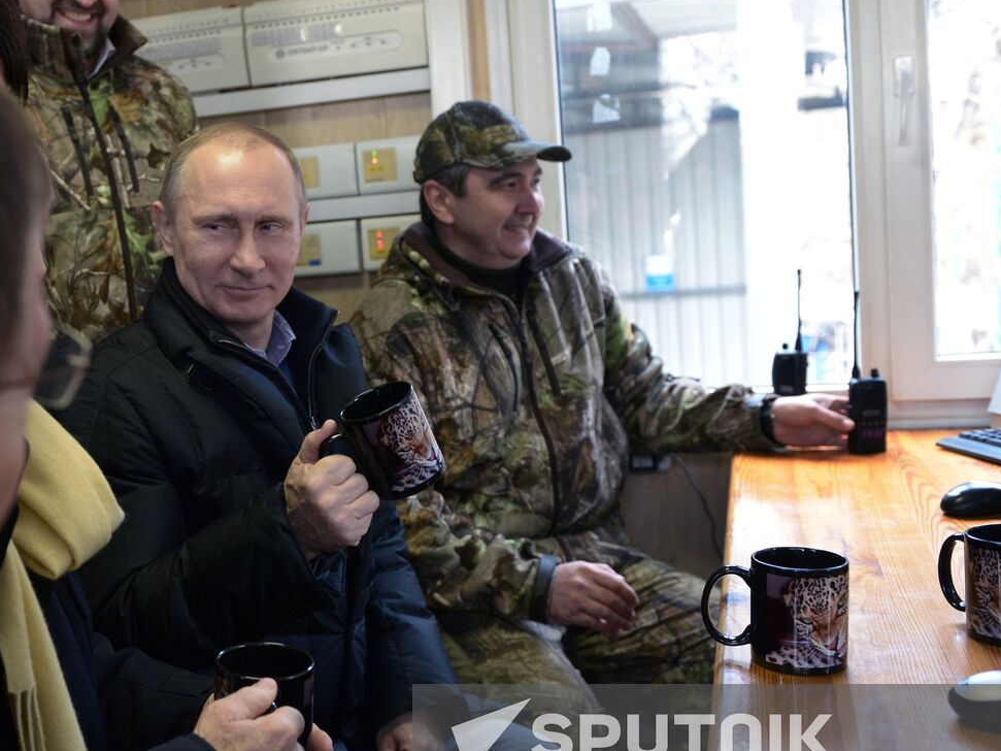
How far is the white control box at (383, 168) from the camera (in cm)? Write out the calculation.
Endpoints: (357, 164), (413, 164)
Real size ≈ 13.9 cm
Apparent size = 413 - 357 = 56 px
Focal length ≈ 1180 px
Depth = focal length * real size / apparent size = 1180 * 13.9 / 56 = 292.9 cm
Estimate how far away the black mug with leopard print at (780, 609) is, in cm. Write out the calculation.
Endpoints: (700, 611), (848, 611)
Real size ≈ 14.5 cm
Apparent size = 848 - 700 = 148 px
Depth = focal length * real size / apparent size = 1180 * 14.5 / 148 = 115.6 cm
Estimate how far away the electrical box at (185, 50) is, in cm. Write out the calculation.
Endpoints: (140, 51), (245, 51)
Real size ≈ 26.8 cm
Apparent size = 245 - 140 = 105 px
Depth = focal length * real size / apparent size = 1180 * 26.8 / 105 = 301.2 cm
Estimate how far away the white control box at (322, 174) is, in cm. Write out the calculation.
Endpoints: (295, 155), (355, 149)
Real size ≈ 15.2 cm
Apparent size = sqrt((355 - 295)^2 + (155 - 149)^2) = 60 px
Depth = focal length * real size / apparent size = 1180 * 15.2 / 60 = 298.9 cm
